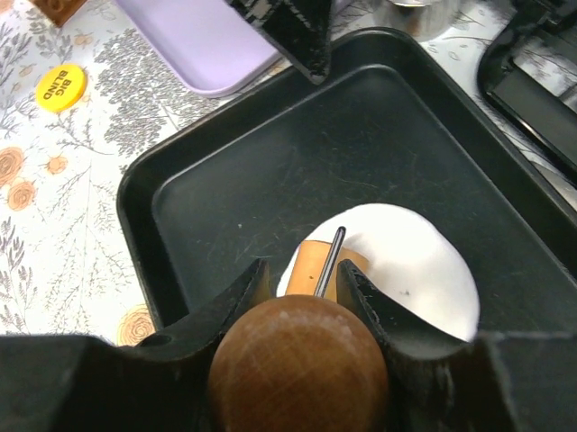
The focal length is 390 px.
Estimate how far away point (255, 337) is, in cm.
6.9
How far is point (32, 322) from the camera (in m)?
0.285
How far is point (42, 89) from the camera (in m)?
0.361
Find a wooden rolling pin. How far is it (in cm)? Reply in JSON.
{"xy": [299, 375], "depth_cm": 6.3}
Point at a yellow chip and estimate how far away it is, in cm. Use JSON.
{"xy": [60, 89], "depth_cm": 35.6}
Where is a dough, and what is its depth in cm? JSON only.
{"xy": [419, 272], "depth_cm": 22.1}
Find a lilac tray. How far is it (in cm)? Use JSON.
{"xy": [217, 54], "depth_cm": 33.3}
